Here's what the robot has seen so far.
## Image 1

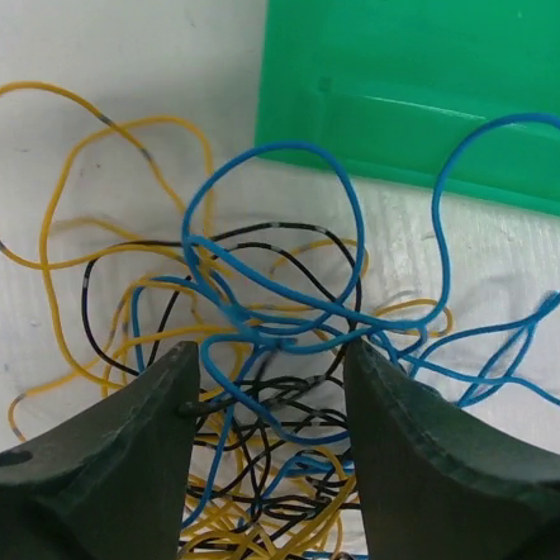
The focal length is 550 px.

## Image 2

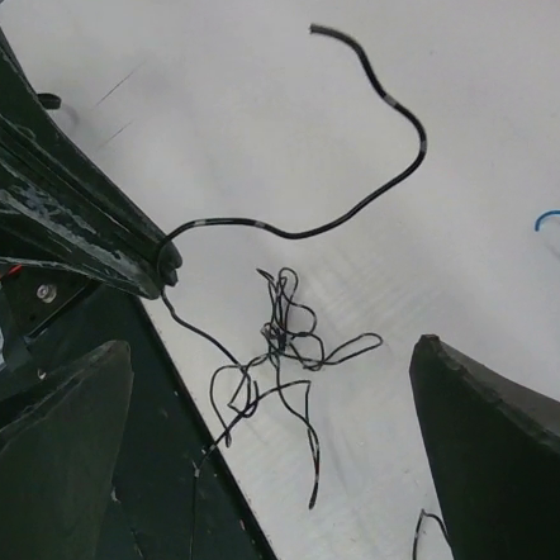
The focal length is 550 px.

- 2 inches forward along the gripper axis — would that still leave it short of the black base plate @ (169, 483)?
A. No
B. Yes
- A
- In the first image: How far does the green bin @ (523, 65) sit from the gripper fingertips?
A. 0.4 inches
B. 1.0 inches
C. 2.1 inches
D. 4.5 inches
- D
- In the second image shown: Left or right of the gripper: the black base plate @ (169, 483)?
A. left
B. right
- A
